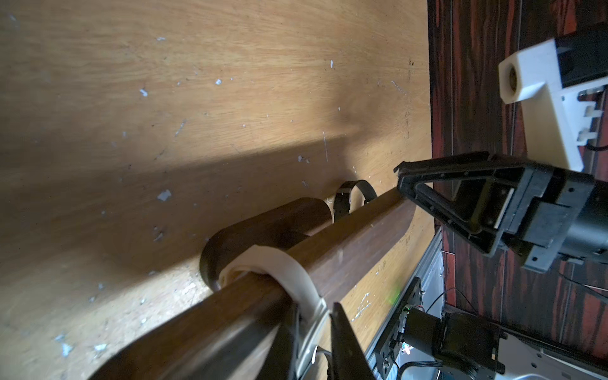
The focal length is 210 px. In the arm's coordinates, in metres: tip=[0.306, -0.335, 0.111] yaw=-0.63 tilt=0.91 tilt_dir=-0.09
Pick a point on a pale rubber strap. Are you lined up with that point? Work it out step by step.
Pale rubber strap: at (264, 260)
Where the gripper would land if lowered vertically: (311, 313)
Error right in the image ≈ -0.014 m
Error up in the image ≈ 0.022 m
Image right, in the arm's axes = (cos(yaw), sin(yaw)) = (cos(-0.63), sin(-0.63)) = (0.808, -0.589)
Image up, in the arm's axes = (-sin(yaw), cos(yaw)) = (0.589, 0.808)
Move = error right × image right + error up × image up = -0.014 × (0.808, -0.589) + 0.022 × (0.589, 0.808) = (0.002, 0.026) m
New position = tip + move = (0.306, -0.335) + (0.002, 0.026) = (0.308, -0.309) m
Distance to move = √(0.002² + 0.026²) = 0.026 m
Lined up (within 0.02 m)? 0.026 ≥ 0.02, so no
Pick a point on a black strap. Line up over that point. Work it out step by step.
Black strap: at (343, 194)
Where the gripper would land if lowered vertically: (311, 313)
Error right in the image ≈ 0.145 m
Error up in the image ≈ 0.040 m
Image right, in the arm's axes = (cos(yaw), sin(yaw)) = (cos(-0.63), sin(-0.63)) = (0.808, -0.589)
Image up, in the arm's axes = (-sin(yaw), cos(yaw)) = (0.589, 0.808)
Move = error right × image right + error up × image up = 0.145 × (0.808, -0.589) + 0.040 × (0.589, 0.808) = (0.141, -0.053) m
New position = tip + move = (0.306, -0.335) + (0.141, -0.053) = (0.447, -0.388) m
Distance to move = √(0.141² + (-0.053)²) = 0.151 m
Already lined up (within 0.02 m)? 0.151 ≥ 0.02, so no
